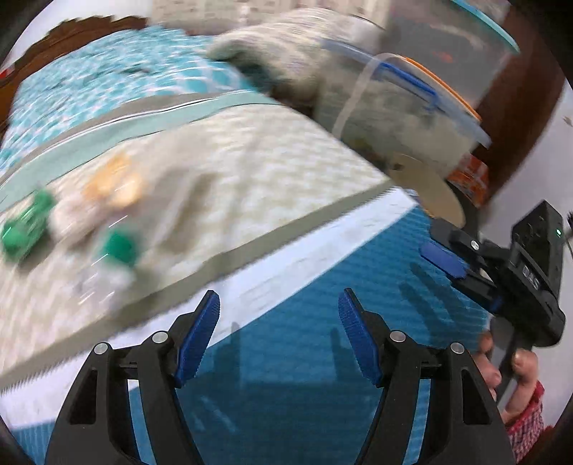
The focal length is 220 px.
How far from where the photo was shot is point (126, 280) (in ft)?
0.475

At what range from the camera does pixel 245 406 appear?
0.115 meters

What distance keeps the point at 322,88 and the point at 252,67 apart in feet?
0.795

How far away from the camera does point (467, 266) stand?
0.159 metres

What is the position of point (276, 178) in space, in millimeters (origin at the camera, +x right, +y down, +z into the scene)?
(-5, -73, 254)

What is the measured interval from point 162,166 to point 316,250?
8.16 inches

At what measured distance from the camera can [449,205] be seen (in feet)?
1.308

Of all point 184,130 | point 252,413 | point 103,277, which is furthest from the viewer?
point 184,130

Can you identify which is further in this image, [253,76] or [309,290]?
[253,76]

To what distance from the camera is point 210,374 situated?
0.404 ft

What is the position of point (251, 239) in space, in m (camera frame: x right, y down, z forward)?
(-0.026, -0.001, 0.196)

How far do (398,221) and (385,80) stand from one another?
1.155ft

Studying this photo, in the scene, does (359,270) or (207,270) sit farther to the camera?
(359,270)

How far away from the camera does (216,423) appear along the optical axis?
10.3cm

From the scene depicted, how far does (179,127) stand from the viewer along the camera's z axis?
0.297m

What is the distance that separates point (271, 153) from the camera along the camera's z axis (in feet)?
0.934

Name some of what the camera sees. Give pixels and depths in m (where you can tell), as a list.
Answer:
- clear wrapper (96, 282)
- orange-tan wrapper (114, 182)
- teal patterned bedspread (107, 72)
- grey pillow (294, 49)
- cream quilted cover (250, 167): 0.255 m
- blue mat (304, 357): 0.144 m

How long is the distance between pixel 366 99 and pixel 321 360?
528mm
